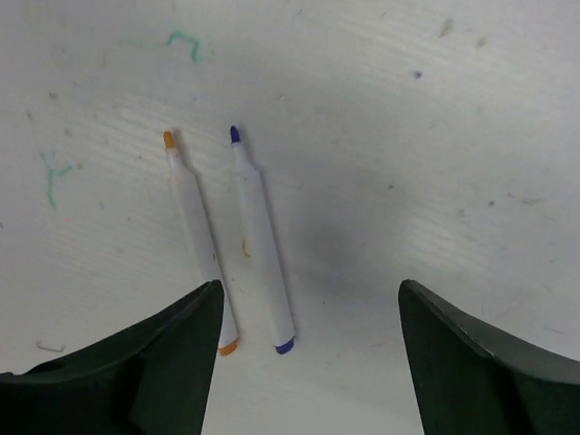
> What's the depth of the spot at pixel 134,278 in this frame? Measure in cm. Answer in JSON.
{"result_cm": 21.2}
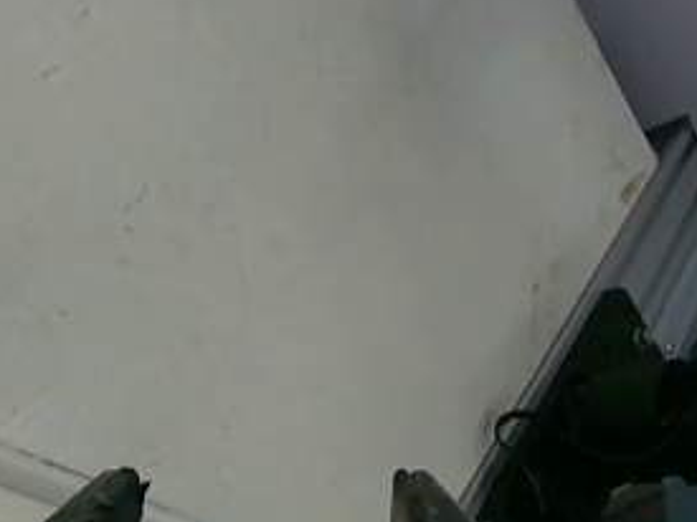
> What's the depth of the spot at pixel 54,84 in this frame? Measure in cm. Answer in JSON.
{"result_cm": 38.1}
